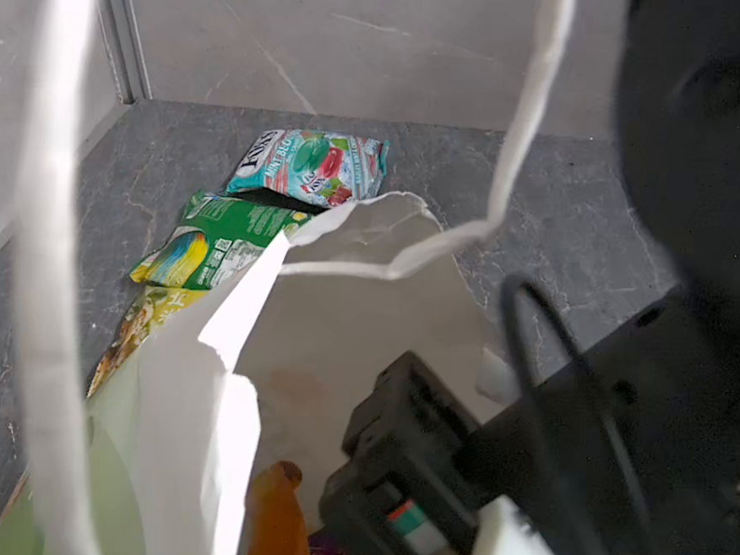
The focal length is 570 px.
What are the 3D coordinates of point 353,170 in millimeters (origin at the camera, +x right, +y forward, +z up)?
(-23, 586, 98)

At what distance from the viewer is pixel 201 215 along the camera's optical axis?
0.527 m

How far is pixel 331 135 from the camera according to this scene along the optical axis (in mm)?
620

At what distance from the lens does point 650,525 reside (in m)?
0.124

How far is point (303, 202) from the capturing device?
55.7 cm

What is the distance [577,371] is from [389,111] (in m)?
0.664

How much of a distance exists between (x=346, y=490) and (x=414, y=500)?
0.58 inches

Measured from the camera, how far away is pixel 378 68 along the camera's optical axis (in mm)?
738

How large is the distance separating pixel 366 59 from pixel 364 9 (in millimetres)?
53

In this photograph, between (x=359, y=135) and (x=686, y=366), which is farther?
(x=359, y=135)

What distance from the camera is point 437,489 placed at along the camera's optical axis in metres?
0.126

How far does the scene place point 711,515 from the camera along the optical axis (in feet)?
0.410

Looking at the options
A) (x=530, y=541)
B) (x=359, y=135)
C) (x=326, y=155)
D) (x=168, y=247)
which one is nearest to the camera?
(x=530, y=541)

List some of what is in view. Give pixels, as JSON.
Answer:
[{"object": "cord handle", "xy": [51, 341]}]

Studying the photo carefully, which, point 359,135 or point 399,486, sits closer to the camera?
point 399,486

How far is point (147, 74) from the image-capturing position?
78.4 cm

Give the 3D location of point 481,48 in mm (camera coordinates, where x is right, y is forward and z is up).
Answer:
(109, 707, 233)
